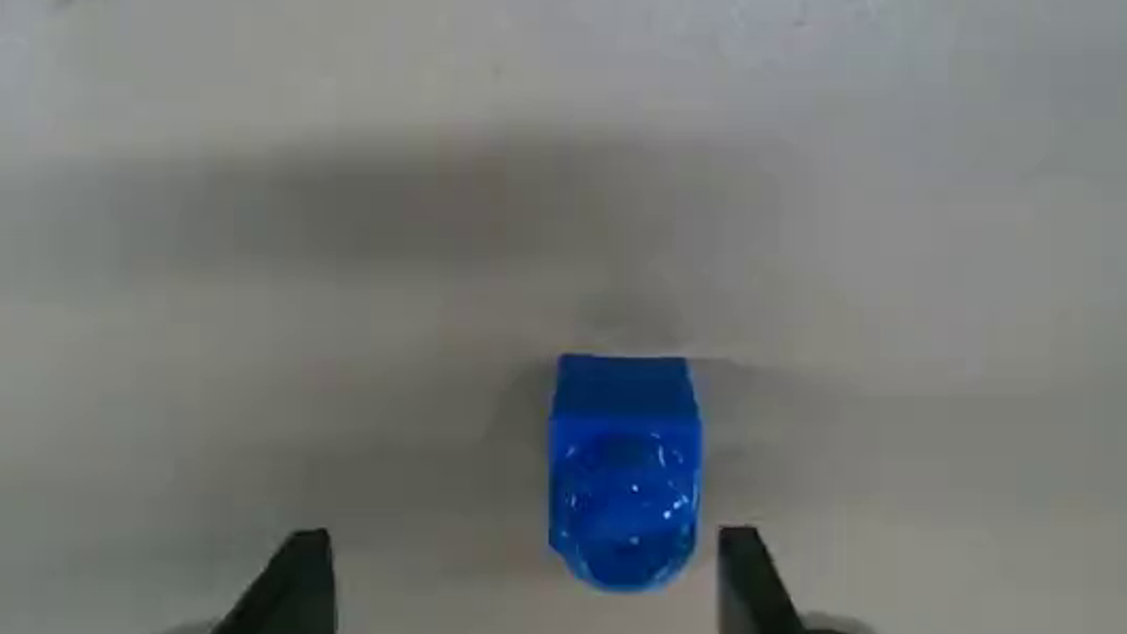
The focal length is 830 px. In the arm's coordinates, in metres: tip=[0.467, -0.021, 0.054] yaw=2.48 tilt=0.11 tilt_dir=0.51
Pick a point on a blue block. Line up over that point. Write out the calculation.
Blue block: at (621, 471)
Where the gripper would land: (535, 528)
Offset right in the picture ≈ 0.016 m
Offset up in the picture ≈ 0.014 m
Picture right, in the arm's axes = (cos(yaw), sin(yaw)) = (cos(2.48), sin(2.48)) = (-0.789, 0.614)
Picture up, in the arm's axes = (-sin(yaw), cos(yaw)) = (-0.614, -0.789)
Move = offset right × picture right + offset up × picture up = 0.016 × (-0.789, 0.614) + 0.014 × (-0.614, -0.789) = (-0.021, -0.001) m
Target = tip + move = (0.467, -0.021) + (-0.021, -0.001) = (0.446, -0.022) m
Length of the move = √((-0.021)² + (-0.001)²) = 0.021 m
Lined up to begin with (within 0.02 m)? 0.021 ≥ 0.02, so no
